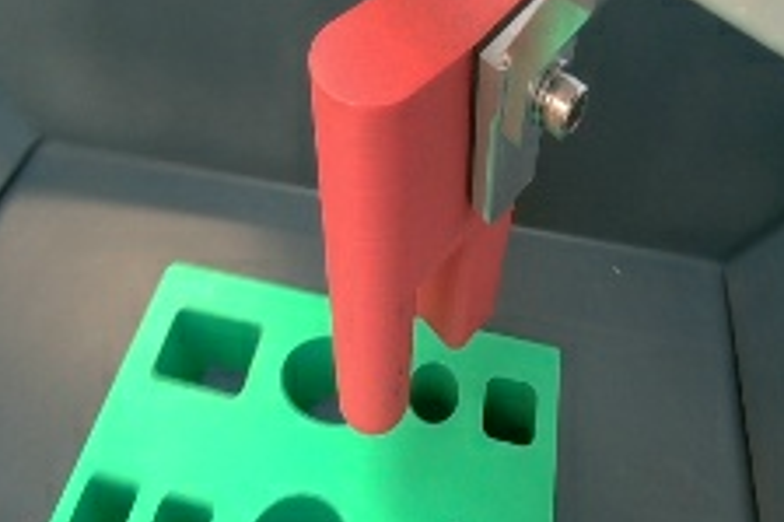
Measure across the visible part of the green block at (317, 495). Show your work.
Physical size ≈ 23.0 cm
Edge pixels: (68, 485), (550, 506)
Apparent size = √((550 - 68)² + (506 - 485)²) = 482 px
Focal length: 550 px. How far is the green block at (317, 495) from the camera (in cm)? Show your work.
Distance = focal length · physical size / apparent size = 550 · 23.0 / 482 = 26.2 cm
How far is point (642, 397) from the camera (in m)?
0.335
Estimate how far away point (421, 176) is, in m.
0.116
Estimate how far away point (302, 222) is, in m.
0.403
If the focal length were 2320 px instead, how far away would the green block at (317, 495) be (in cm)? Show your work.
Distance = focal length · physical size / apparent size = 2320 · 23.0 / 482 = 110.7 cm
